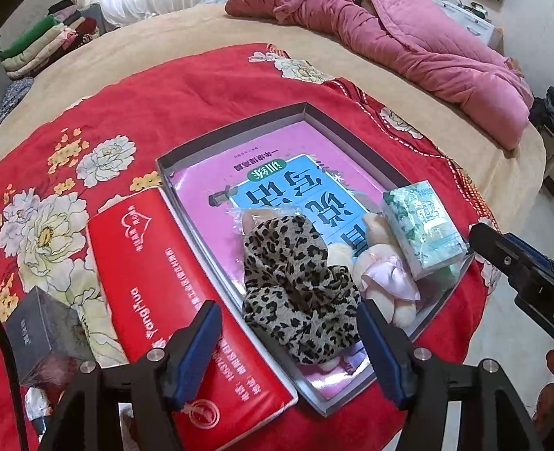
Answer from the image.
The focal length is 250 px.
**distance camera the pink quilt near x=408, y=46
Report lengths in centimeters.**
Looks like 45.2 centimeters.

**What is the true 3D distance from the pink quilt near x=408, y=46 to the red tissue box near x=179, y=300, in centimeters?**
It comes to 70.7 centimeters.

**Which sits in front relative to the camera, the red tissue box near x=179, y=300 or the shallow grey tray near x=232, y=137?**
I'd say the red tissue box.

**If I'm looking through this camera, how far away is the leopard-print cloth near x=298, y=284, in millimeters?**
Depth: 153 millimeters.

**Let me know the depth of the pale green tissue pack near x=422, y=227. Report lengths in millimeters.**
The depth is 175 millimeters.

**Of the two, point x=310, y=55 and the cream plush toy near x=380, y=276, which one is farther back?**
Point x=310, y=55 is farther.

